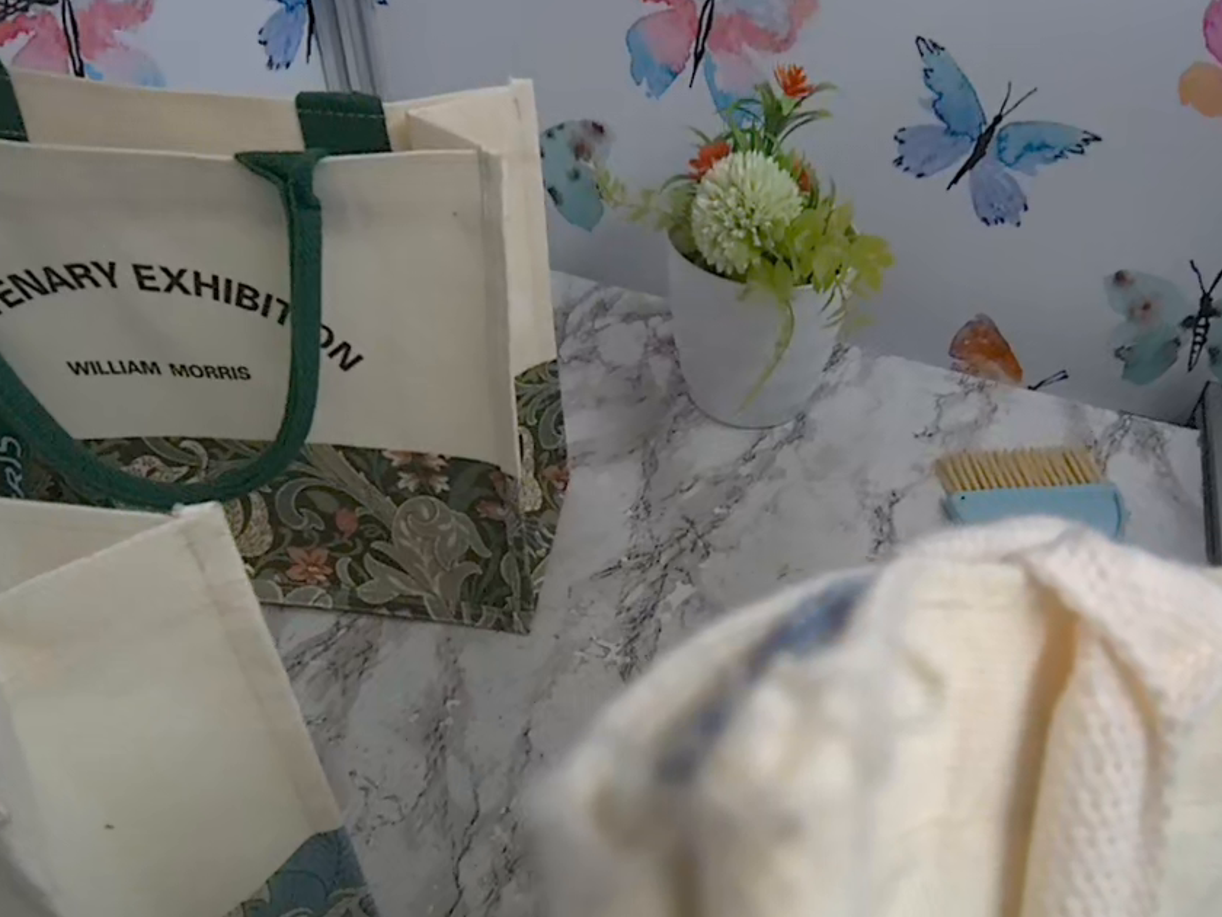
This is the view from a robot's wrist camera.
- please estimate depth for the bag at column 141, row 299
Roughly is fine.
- Roughly 423 millimeters
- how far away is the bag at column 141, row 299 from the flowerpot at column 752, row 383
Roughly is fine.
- Roughly 347 millimeters
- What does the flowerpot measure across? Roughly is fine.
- Roughly 101 millimeters
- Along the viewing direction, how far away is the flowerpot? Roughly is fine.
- Roughly 640 millimeters
